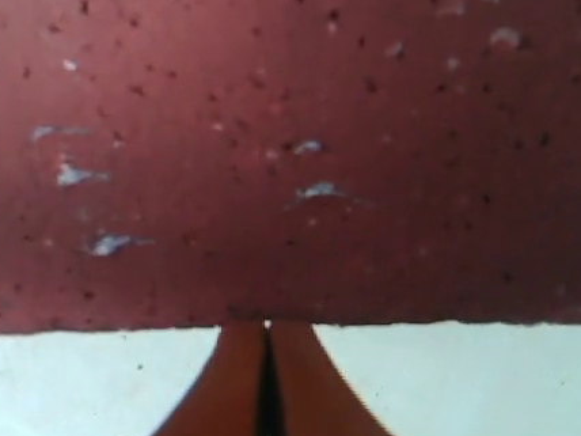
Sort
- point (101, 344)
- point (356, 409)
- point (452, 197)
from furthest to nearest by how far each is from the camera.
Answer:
1. point (101, 344)
2. point (452, 197)
3. point (356, 409)

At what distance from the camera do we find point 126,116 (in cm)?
9.9

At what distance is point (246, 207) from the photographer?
106mm

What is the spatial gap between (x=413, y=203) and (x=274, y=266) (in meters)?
0.03

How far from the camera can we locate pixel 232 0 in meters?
0.09

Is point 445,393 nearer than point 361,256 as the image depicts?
No

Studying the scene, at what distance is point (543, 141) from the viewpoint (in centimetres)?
10.2

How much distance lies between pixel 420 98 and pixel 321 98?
0.57 inches

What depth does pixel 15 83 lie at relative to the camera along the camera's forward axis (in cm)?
9.7

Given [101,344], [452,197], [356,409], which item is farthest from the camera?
[101,344]

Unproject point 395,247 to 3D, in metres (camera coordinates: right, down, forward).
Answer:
(0.017, 0.005, 0.110)

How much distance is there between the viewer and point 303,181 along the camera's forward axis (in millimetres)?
104

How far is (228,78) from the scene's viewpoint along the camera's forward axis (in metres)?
0.10

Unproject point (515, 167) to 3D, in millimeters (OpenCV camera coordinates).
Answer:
(34, -8, 104)

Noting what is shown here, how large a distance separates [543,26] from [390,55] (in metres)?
0.02

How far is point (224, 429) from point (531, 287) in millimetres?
60

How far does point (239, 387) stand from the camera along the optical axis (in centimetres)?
8.9

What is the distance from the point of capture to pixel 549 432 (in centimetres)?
21.0

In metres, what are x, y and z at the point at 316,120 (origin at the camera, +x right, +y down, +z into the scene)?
(0.004, -0.015, 0.100)

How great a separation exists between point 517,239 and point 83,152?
0.07 meters

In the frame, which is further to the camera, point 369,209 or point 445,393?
point 445,393

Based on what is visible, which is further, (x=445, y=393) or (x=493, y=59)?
(x=445, y=393)

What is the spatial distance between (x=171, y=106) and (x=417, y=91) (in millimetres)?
36
